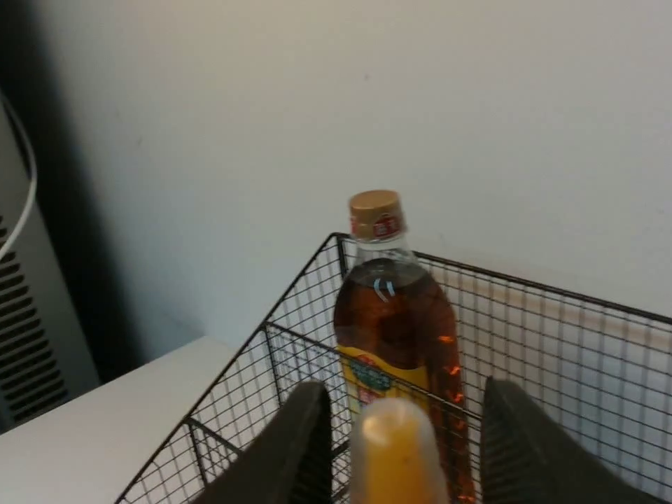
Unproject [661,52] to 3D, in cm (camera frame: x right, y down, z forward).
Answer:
(18.1, -11.1, 34.4)

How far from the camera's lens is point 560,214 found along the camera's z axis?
439 millimetres

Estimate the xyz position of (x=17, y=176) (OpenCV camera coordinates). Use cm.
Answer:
(-43.1, -10.3, 90.6)

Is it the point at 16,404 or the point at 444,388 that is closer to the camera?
the point at 444,388

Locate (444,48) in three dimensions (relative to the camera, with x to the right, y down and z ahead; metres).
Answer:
(0.080, -0.150, 0.467)

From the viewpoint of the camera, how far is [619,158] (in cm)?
38.8

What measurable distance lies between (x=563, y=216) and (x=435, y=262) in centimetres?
13.0

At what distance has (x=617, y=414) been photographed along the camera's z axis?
44.7cm

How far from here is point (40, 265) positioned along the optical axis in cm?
95.3

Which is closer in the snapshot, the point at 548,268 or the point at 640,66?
the point at 640,66

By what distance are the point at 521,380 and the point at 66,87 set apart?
755 mm

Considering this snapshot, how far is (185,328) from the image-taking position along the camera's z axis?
0.962 meters

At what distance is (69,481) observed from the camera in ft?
2.239

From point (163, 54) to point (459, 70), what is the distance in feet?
1.309

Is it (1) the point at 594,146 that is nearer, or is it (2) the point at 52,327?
(1) the point at 594,146

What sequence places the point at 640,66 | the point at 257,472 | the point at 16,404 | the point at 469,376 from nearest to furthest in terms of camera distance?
1. the point at 257,472
2. the point at 640,66
3. the point at 469,376
4. the point at 16,404

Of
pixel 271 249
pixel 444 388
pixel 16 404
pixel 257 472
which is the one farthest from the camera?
pixel 16 404

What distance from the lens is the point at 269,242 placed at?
72.2cm

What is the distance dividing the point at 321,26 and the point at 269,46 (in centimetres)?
7.6

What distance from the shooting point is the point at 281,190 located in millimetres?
668

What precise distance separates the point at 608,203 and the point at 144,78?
1.883 ft

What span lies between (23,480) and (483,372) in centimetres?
49.9

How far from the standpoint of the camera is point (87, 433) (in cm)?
75.7
